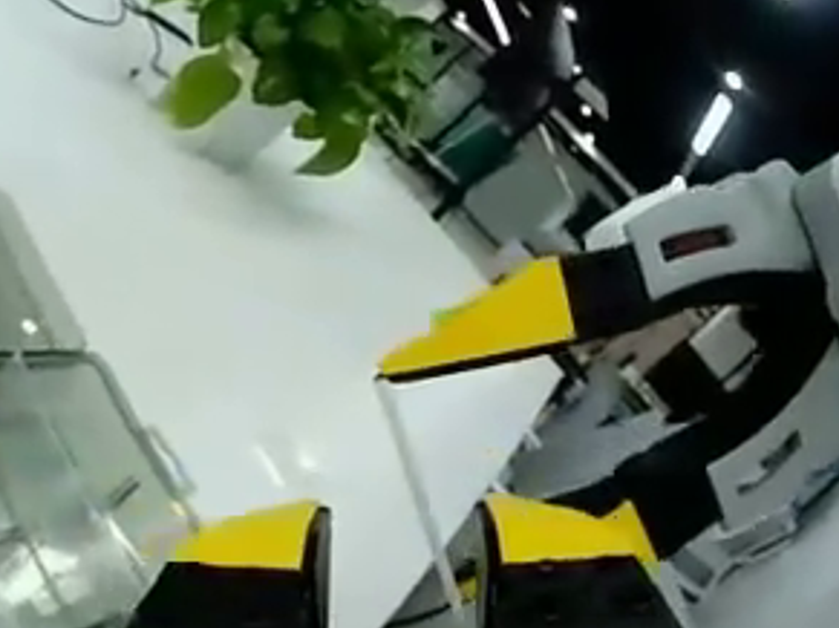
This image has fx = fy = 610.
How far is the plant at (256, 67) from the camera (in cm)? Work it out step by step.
True span ≈ 25.8 cm
Edges: (169, 107), (385, 9)
Span in pixels = √((385 − 169)² + (107 − 9)²) = 237 px
Distance = focal length × true span / span in pixels = 610 × 25.8 / 237 = 66.4 cm
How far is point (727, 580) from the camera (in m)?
2.051
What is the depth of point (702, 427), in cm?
14.4
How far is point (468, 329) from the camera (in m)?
0.135
